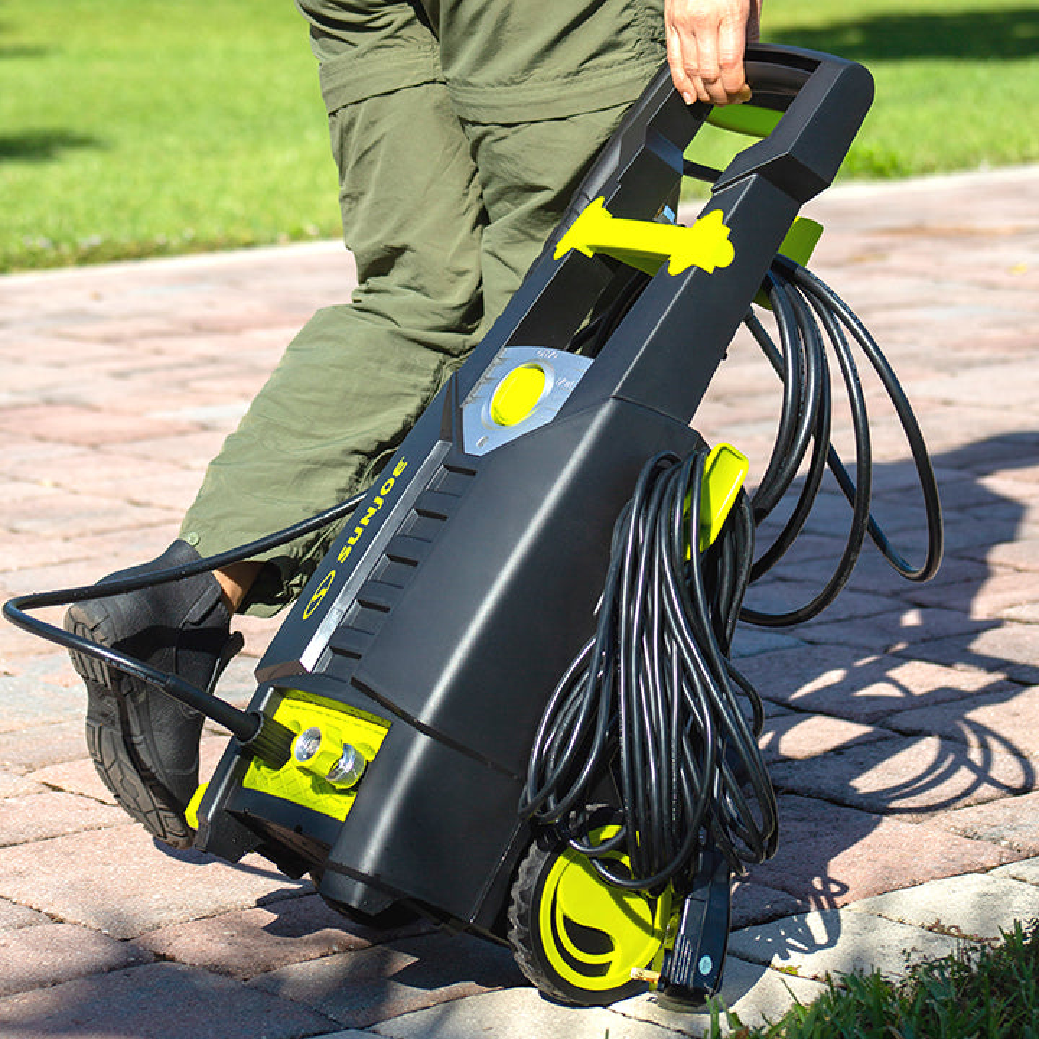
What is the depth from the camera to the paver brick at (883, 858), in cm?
366.8
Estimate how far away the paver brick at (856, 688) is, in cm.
417.5
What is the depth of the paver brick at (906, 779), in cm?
387.5
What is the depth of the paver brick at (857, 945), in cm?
347.6
